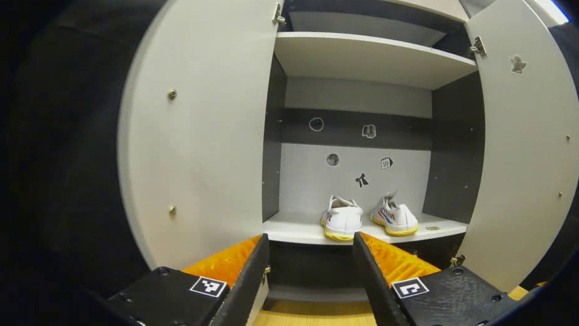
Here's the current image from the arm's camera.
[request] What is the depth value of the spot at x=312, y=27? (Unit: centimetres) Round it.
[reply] 46 cm.
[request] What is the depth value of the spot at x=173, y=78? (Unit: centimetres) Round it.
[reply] 12 cm.
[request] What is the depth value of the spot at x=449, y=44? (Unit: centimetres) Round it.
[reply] 32 cm.
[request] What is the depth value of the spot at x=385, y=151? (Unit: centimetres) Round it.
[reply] 54 cm.
